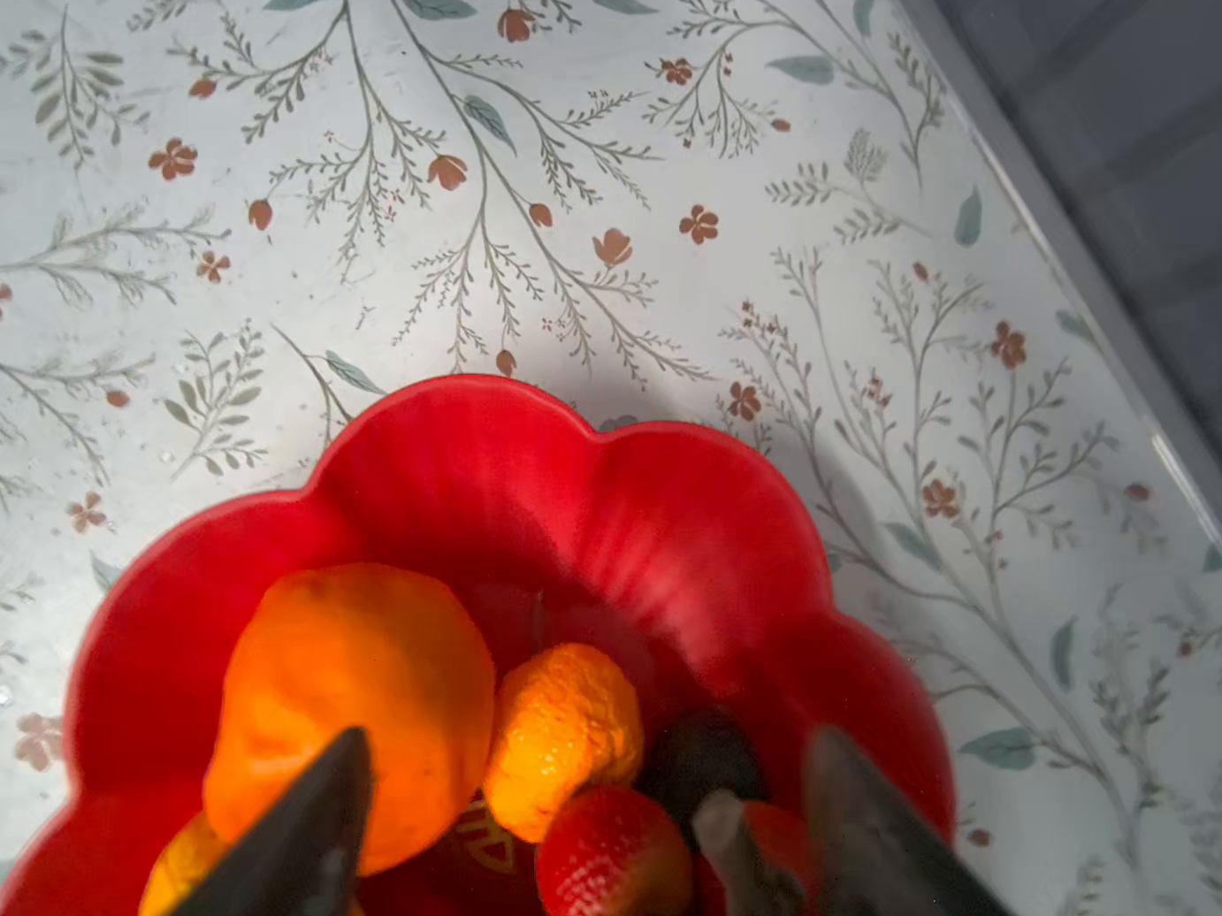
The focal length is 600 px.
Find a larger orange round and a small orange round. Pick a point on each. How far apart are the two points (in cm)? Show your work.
Larger orange round: at (360, 646), depth: about 14.6 cm
Small orange round: at (566, 731), depth: about 17.1 cm
Offset across the image: about 5.9 cm
Depth offset = 17.1 - 14.6 = 2.5 cm
Total distance = sqrt(offset across the image^2 + depth offset^2) = sqrt(5.9^2 + 2.5^2) = 6.4 cm
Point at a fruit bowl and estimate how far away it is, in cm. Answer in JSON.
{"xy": [660, 539], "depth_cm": 20.3}
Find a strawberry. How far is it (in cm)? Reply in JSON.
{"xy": [614, 867], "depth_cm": 14.6}
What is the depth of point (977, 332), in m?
0.263
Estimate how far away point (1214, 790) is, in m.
0.236
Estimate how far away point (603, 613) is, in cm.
21.9
